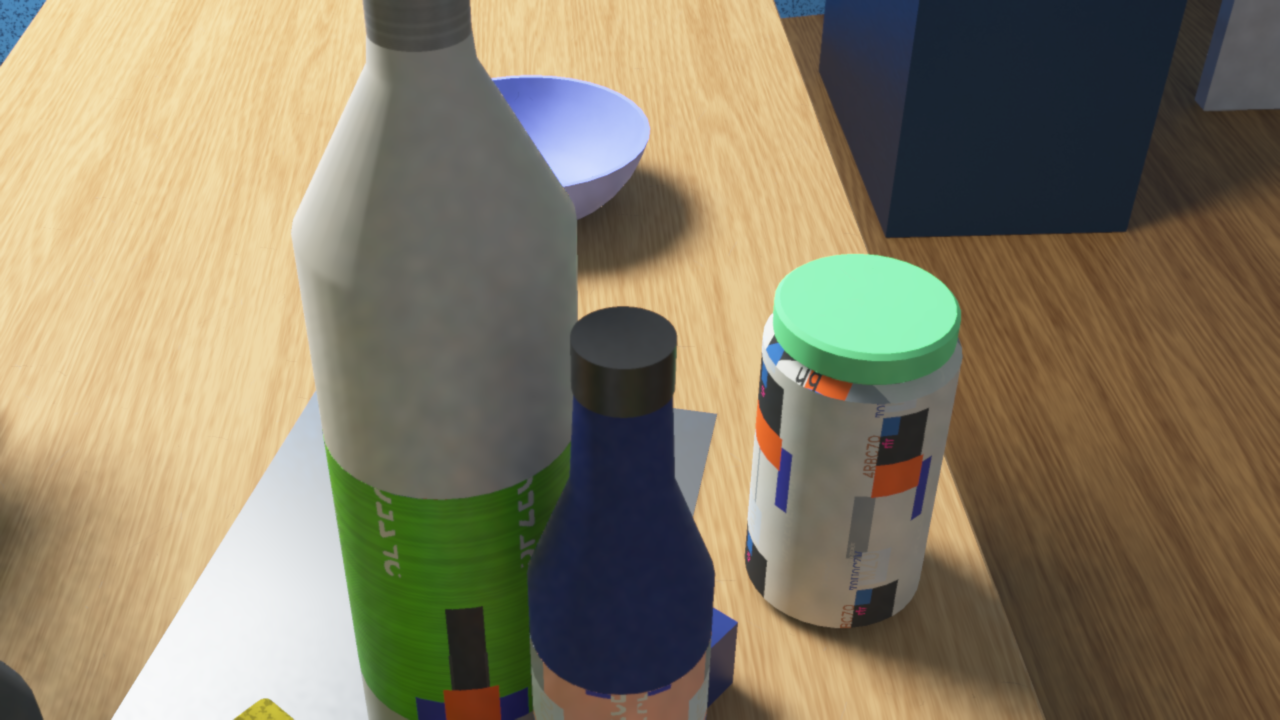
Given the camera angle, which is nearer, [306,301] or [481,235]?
[481,235]

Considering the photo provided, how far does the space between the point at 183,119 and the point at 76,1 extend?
254 millimetres

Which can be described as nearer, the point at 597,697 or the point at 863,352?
the point at 597,697

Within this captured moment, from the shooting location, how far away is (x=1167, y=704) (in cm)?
177.4

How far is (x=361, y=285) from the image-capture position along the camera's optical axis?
398 millimetres

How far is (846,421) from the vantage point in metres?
0.532

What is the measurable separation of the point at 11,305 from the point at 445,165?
50.9cm

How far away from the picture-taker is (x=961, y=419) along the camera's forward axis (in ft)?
7.322

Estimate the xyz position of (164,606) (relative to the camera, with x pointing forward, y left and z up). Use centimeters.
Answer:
(61.2, 21.1, -10.9)

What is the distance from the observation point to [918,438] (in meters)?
0.543

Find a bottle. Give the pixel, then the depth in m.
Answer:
[621, 542], 0.407 m

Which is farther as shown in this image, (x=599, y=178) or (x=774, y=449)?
(x=599, y=178)

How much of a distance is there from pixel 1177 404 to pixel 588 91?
1.652m

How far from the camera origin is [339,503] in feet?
1.543

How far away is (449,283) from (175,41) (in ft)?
2.605

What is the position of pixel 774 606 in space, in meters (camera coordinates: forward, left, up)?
(0.609, -0.059, -0.109)

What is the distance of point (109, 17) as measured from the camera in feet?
3.690

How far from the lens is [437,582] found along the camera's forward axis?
1.526ft
